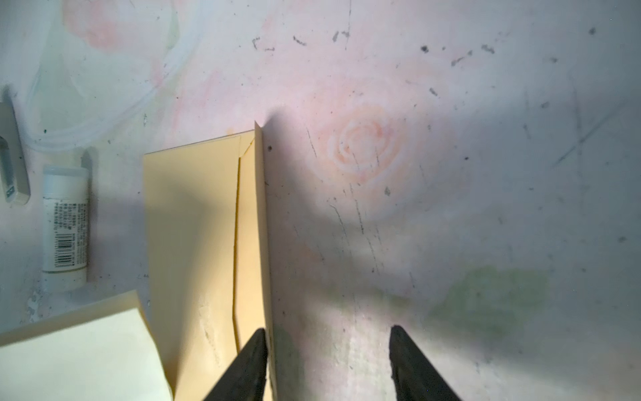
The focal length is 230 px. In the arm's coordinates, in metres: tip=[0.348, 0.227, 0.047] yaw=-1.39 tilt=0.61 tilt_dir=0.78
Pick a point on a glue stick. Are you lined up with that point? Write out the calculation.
Glue stick: pixel (64, 226)
Going straight down, the gripper lands at: (345, 309)
Error right in the picture ≈ -0.230 m
Error up in the picture ≈ 0.042 m
Picture right, in the arm's axes = (cos(yaw), sin(yaw)) = (cos(-1.39), sin(-1.39)) = (0.180, -0.984)
Picture up, in the arm's axes = (-sin(yaw), cos(yaw)) = (0.984, 0.180)
Move = error right × picture right + error up × picture up = -0.230 × (0.180, -0.984) + 0.042 × (0.984, 0.180) = (0.000, 0.234) m
New position = tip + move = (0.348, 0.227) + (0.000, 0.234) = (0.348, 0.461) m
Length of the move = √(0.000² + 0.234²) = 0.234 m
Lined up (within 0.02 m)? 0.234 ≥ 0.02, so no
